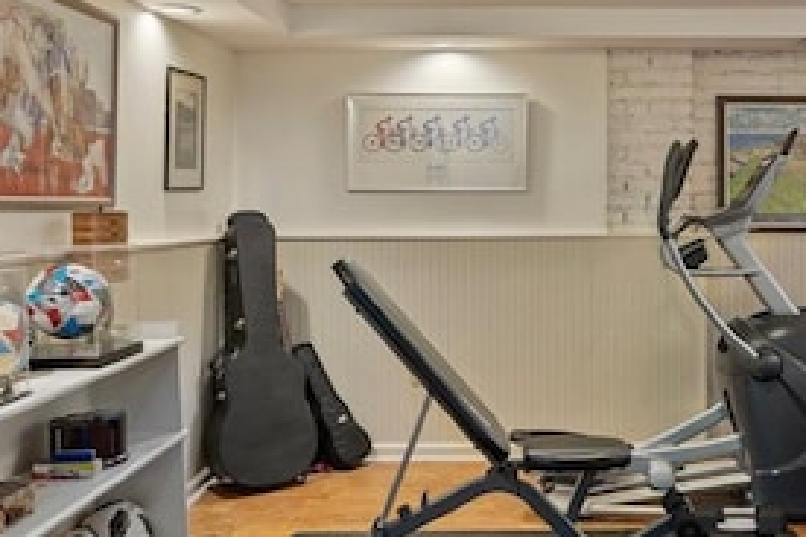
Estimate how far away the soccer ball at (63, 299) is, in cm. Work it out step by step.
Edge pixels: (25, 299), (112, 299)
Actual size ~ 24.7 cm
Size in the image = 112 - 25 = 87 px
Focal length ~ 950 px
Depth = focal length * actual size / size in the image = 950 * 24.7 / 87 = 269.7 cm
